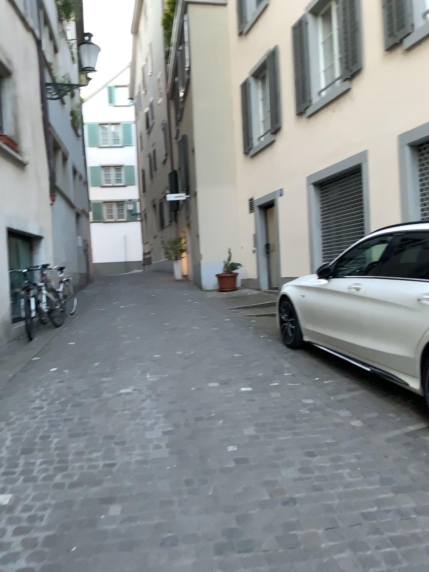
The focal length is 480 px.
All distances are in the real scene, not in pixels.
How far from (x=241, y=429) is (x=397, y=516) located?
4.22 feet

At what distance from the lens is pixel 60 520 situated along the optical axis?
92.3 inches

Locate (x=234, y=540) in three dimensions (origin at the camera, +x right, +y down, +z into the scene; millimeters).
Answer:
(96, 1193, 2172)

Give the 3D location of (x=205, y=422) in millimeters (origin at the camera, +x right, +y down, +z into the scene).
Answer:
(-59, 1059, 3529)

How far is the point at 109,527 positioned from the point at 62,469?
71cm

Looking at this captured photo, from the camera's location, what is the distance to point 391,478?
105 inches

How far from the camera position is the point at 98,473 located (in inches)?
110

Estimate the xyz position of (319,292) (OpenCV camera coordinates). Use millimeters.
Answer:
(1081, 132, 4848)

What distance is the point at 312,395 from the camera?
13.2 ft

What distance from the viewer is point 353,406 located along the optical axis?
374 cm

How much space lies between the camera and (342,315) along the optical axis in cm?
442

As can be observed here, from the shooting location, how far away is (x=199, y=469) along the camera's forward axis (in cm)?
282

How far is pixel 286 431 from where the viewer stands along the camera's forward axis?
334 centimetres

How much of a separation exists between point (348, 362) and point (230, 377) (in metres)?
1.14

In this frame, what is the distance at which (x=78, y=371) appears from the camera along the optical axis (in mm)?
4938

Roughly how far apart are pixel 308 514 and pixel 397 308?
6.02 feet

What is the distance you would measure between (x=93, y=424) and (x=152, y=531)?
141 cm
